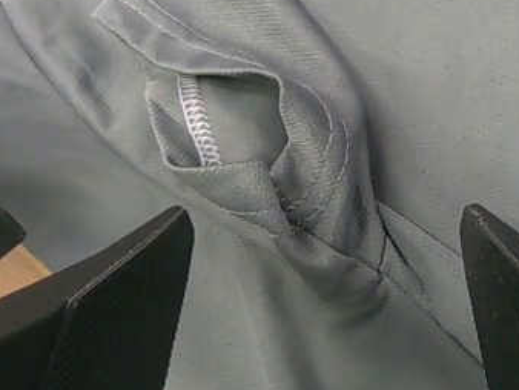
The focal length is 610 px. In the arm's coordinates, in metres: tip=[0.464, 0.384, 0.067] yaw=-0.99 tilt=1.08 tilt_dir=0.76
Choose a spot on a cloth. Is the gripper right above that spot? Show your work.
Cloth: pixel (381, 2)
Going straight down, the gripper lands at: (370, 225)
Error right in the image: about 0.005 m
Error up in the image: about 0.073 m
Image right, in the arm's axes = (cos(yaw), sin(yaw)) = (cos(-0.99), sin(-0.99)) = (0.549, -0.836)
Image up, in the arm's axes = (-sin(yaw), cos(yaw)) = (0.836, 0.549)
Move = error right * image right + error up * image up = 0.005 * (0.549, -0.836) + 0.073 * (0.836, 0.549) = (0.064, 0.036) m
Target = tip + move = (0.464, 0.384) + (0.064, 0.036) = (0.528, 0.420) m
Length of the move = sqrt(0.064^2 + 0.036^2) = 0.073 m
Lined up (within 0.02 m)? 0.073 >= 0.02, so no
